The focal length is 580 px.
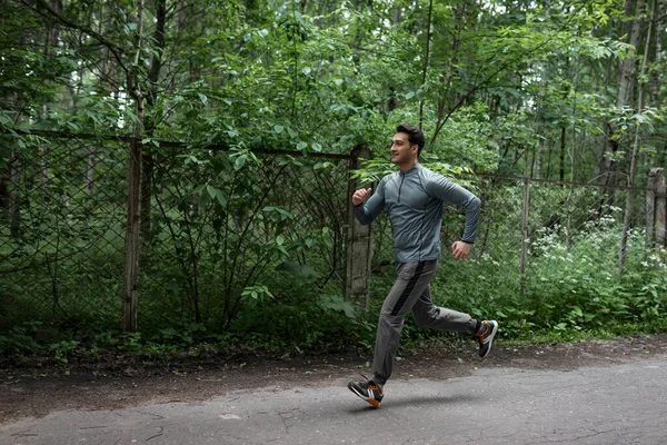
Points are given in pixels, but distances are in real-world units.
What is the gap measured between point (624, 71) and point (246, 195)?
13.5m

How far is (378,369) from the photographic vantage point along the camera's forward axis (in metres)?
4.41

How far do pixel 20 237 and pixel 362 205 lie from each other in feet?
9.95

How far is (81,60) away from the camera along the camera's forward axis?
5.87 meters

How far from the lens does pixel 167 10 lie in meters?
7.88

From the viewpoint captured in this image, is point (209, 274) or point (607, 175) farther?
point (607, 175)

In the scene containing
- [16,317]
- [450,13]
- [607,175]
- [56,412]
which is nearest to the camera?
[56,412]

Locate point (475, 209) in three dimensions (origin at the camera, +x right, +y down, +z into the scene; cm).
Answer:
(111, -10, 453)

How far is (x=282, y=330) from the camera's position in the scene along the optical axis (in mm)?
5918

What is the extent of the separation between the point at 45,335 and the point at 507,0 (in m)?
10.4

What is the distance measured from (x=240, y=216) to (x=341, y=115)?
1548 millimetres

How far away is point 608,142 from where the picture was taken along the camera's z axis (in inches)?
698

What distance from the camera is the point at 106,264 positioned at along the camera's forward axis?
5.50 meters

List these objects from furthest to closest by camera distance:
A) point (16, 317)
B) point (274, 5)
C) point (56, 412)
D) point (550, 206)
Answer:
point (274, 5), point (550, 206), point (16, 317), point (56, 412)

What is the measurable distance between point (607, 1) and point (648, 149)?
10396 mm

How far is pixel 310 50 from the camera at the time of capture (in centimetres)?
617

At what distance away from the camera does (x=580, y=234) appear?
8.34 m

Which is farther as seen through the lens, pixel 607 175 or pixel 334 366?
pixel 607 175

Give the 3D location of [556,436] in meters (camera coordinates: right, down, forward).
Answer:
(1.47, 1.41, 3.82)

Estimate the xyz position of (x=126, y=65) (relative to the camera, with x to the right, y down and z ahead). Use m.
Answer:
(-2.22, -1.69, 6.22)

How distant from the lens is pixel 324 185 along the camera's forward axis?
6.10 metres

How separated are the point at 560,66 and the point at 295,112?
46.1ft

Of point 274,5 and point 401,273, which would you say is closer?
point 401,273
